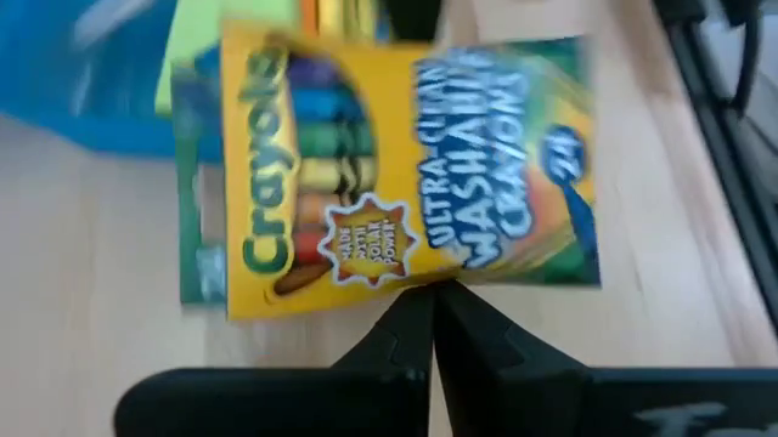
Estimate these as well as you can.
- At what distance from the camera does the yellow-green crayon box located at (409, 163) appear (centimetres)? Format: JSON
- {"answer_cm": 8.3}
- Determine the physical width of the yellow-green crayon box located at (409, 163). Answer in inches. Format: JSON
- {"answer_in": 2.1}
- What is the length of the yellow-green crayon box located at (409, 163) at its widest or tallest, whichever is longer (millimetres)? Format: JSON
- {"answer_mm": 79}
